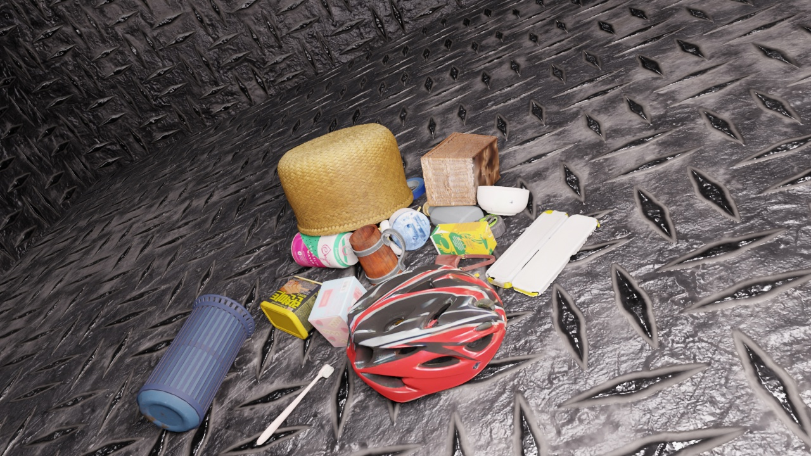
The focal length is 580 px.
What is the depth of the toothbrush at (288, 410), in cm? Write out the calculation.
Opposite edges: (331, 366), (256, 443)
Real span parallel to the image plane ≈ 19.0 cm
Apparent span = √((331 - 256)² + (443 - 366)²) = 107 px
Distance from the camera = focal length · real span / apparent span = 580 · 19.0 / 107 = 103.0 cm
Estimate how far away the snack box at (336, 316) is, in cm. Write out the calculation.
Opposite edges: (354, 276), (329, 342)
Real span parallel to the image plane ≈ 13.4 cm
Apparent span = √((354 - 329)² + (342 - 276)²) = 71 px
Distance from the camera = focal length · real span / apparent span = 580 · 13.4 / 71 = 109.5 cm
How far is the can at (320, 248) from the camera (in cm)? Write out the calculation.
Opposite edges: (291, 250), (353, 250)
Real span parallel to the image plane ≈ 14.4 cm
Apparent span = 353 - 291 = 62 px
Distance from the camera = focal length · real span / apparent span = 580 · 14.4 / 62 = 134.7 cm
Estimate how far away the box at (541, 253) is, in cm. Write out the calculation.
Opposite edges: (578, 214), (508, 288)
Real span parallel to the image plane ≈ 18.6 cm
Apparent span = √((578 - 508)² + (288 - 214)²) = 102 px
Distance from the camera = focal length · real span / apparent span = 580 · 18.6 / 102 = 105.8 cm
